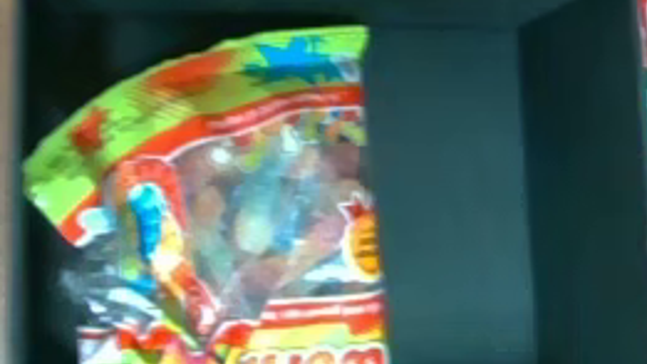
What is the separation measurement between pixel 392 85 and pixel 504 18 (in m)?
0.051

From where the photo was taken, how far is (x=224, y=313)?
10.48 inches

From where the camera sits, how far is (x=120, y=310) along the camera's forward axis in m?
0.257

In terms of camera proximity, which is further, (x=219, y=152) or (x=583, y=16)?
(x=583, y=16)

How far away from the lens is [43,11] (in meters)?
0.267

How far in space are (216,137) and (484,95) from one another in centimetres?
12.0

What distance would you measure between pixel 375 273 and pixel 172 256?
0.072 metres

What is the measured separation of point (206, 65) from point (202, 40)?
0.99 inches

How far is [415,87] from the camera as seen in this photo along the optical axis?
1.053ft

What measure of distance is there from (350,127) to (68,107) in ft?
0.330

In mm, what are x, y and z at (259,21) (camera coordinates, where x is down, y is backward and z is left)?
(-61, -298, 24)

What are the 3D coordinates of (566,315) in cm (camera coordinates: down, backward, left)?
(4.9, -30.7, -8.9)

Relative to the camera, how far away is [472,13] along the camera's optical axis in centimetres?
30.5

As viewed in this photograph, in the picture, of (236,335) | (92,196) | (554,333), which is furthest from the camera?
(554,333)

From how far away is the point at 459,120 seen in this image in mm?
326

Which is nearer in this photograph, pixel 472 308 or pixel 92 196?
pixel 92 196

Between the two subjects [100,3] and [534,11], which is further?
[534,11]

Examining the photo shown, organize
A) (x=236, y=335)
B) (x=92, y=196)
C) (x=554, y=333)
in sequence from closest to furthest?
(x=92, y=196), (x=236, y=335), (x=554, y=333)

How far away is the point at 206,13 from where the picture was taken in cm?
28.3

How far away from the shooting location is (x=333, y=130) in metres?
0.286

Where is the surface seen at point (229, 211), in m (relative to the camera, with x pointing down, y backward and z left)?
(0.010, -0.269, 0.032)

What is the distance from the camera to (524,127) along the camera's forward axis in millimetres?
332

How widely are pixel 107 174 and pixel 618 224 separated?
0.169 meters
